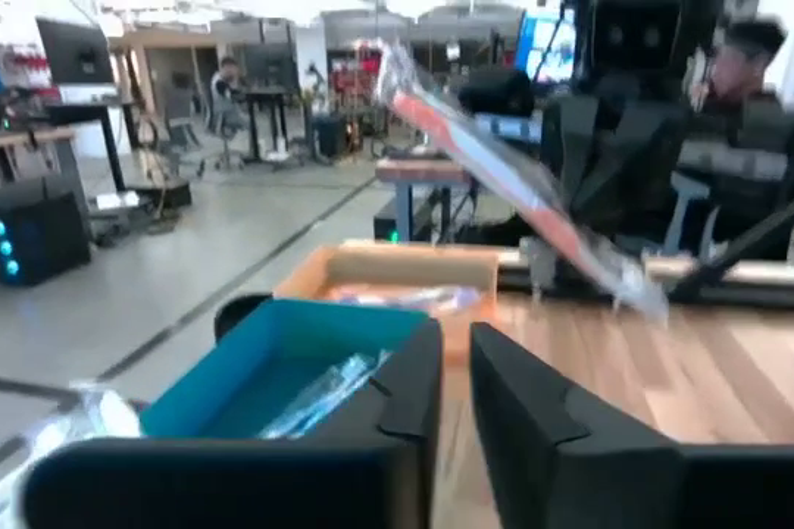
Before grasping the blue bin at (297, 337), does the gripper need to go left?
Yes
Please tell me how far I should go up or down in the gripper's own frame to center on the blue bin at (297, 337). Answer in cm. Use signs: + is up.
-19.8
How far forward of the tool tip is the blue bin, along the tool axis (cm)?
37.7
